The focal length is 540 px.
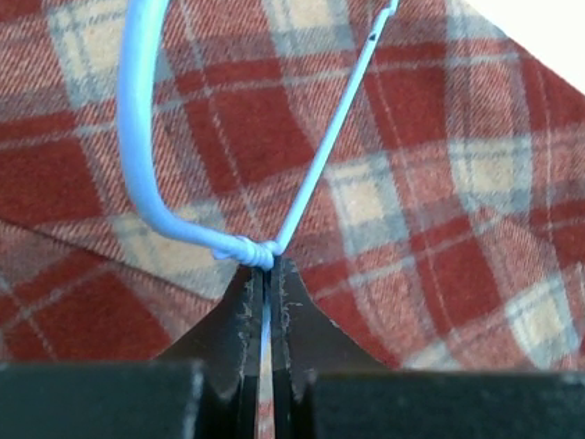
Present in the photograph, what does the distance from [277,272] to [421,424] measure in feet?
0.319

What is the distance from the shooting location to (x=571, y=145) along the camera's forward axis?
0.262 meters

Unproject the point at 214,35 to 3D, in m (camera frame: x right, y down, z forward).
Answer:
(-0.031, -0.074, 0.216)

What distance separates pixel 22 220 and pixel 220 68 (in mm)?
95

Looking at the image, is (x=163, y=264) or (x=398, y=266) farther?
(x=398, y=266)

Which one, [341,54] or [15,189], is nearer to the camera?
[15,189]

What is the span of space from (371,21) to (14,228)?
16.9cm

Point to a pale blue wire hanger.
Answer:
[147,79]

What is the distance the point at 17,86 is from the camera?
19.7 cm

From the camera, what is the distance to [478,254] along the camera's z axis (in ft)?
0.860

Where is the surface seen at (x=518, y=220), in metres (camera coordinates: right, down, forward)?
(0.110, 0.000, 0.267)

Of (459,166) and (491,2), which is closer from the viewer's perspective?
(459,166)

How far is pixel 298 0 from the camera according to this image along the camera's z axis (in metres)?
0.227

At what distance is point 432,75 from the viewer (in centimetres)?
24.6

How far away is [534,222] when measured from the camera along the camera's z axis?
269 mm

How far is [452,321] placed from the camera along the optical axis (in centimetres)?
25.6

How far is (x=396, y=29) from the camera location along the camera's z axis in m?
0.241

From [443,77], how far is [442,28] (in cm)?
2.1
